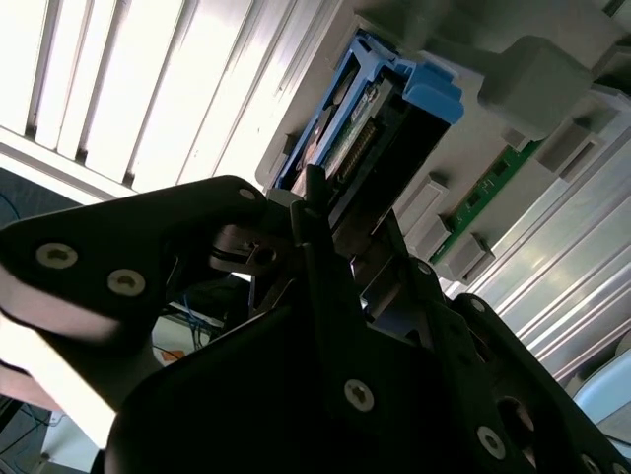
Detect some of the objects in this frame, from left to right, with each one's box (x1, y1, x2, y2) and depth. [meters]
light blue plastic object: [274, 32, 463, 188], 0.110 m
green circuit board: [430, 141, 541, 264], 0.279 m
light blue plastic object: [574, 350, 631, 458], 0.369 m

